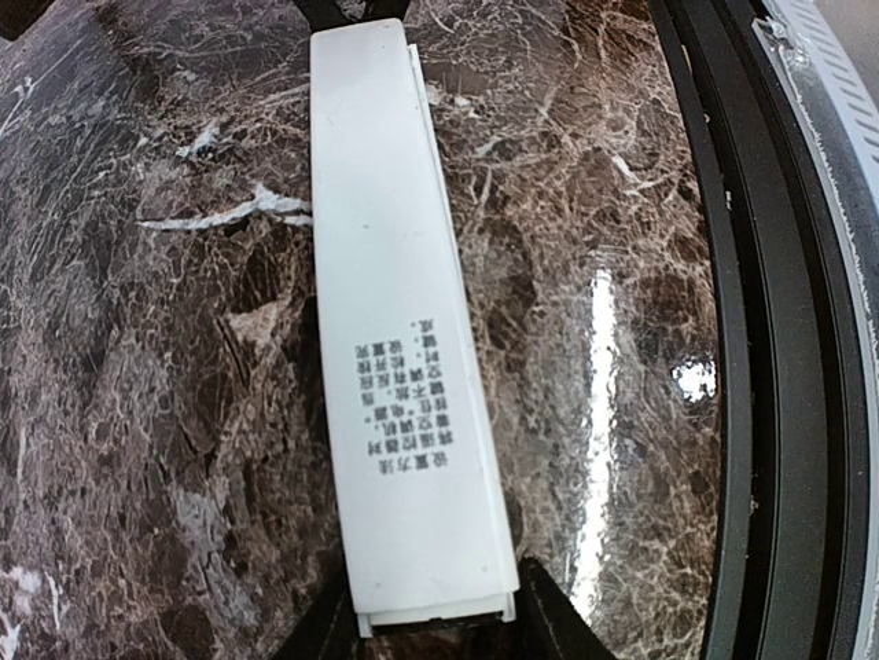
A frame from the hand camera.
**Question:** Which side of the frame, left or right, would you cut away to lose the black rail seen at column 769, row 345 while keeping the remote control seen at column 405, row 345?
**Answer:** right

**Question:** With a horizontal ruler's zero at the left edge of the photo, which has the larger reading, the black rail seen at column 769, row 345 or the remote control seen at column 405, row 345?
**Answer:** the black rail

